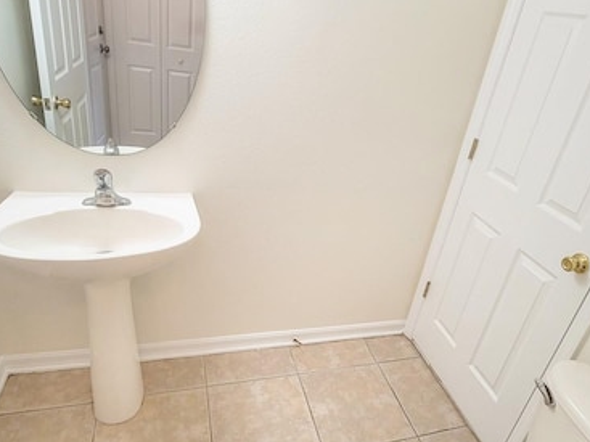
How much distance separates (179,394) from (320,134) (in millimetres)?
1170

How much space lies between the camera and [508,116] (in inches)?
54.9

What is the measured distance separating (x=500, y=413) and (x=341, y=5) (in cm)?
152

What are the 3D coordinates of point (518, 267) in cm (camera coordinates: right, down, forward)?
(77, 16, 134)

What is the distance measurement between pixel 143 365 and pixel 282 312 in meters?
0.62

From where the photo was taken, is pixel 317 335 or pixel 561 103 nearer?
pixel 561 103

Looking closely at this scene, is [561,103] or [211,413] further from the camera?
[211,413]

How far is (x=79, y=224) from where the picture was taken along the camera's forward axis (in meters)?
1.38

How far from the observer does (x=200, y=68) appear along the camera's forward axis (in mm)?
1342

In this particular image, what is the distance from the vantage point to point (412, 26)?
4.59ft

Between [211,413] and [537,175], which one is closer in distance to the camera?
[537,175]

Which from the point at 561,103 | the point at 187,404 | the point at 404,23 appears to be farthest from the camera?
the point at 187,404

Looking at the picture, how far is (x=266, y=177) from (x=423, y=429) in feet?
3.86

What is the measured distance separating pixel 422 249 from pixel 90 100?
4.71 feet

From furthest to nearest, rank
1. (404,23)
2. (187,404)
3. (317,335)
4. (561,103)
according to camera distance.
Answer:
1. (317,335)
2. (187,404)
3. (404,23)
4. (561,103)

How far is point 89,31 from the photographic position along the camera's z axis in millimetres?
1302

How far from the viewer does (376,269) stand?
1.89 meters

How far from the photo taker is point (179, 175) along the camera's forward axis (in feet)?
4.86

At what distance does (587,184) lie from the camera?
1092 millimetres

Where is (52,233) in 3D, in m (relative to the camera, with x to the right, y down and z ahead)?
(-0.75, 0.04, 1.36)

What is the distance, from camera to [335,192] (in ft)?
5.39

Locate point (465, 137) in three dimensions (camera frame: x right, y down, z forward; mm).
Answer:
(695, -336, 1610)

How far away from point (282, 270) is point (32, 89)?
3.47ft
